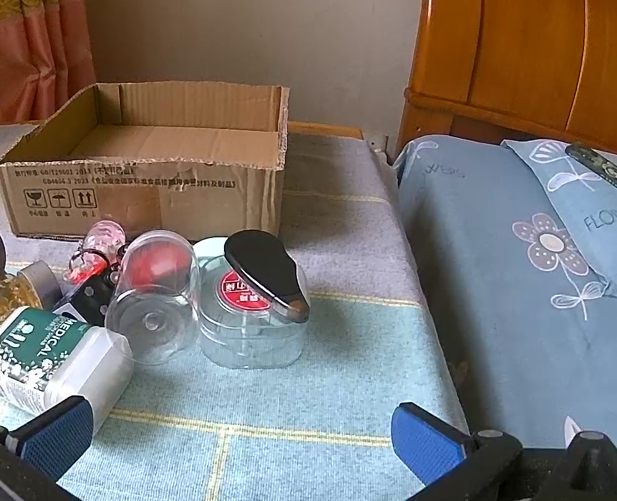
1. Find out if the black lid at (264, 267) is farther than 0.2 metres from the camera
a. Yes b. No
a
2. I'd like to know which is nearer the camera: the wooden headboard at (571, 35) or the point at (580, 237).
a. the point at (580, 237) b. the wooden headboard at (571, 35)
a
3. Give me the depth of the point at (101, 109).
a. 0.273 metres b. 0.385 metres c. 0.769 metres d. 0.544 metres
d
